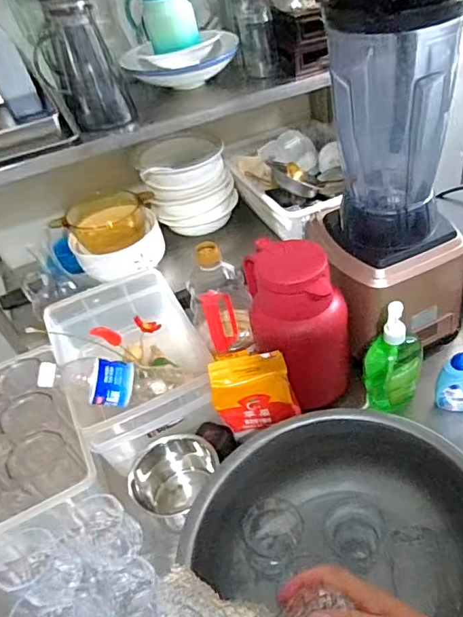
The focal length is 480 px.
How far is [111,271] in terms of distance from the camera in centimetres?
148.5

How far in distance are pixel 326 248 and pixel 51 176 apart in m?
0.971

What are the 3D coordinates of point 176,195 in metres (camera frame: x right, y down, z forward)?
(-0.153, -0.332, 1.543)

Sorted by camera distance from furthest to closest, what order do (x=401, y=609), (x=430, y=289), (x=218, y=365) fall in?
(x=430, y=289) > (x=218, y=365) > (x=401, y=609)

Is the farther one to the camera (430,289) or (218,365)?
(430,289)

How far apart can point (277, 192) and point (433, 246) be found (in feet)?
2.904

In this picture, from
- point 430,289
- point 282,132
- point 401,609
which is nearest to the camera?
point 401,609

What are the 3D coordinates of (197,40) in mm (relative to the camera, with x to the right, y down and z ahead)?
(-66, -633, 1244)

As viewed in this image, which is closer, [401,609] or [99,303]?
[401,609]

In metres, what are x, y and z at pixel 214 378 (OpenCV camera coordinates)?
(-0.019, 0.094, 0.631)

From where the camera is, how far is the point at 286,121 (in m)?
1.598

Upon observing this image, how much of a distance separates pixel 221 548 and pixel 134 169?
120.4 cm

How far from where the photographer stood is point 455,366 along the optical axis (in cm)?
63.2

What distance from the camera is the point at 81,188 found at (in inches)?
58.51

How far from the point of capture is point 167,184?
1.522 m

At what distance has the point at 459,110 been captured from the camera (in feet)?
4.732

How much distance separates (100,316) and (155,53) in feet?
2.475

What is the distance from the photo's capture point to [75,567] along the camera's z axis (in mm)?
605

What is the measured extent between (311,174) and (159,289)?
2.725 feet

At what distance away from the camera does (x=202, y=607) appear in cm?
29.5

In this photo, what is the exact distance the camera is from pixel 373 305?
747mm

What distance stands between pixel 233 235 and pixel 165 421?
105.2cm
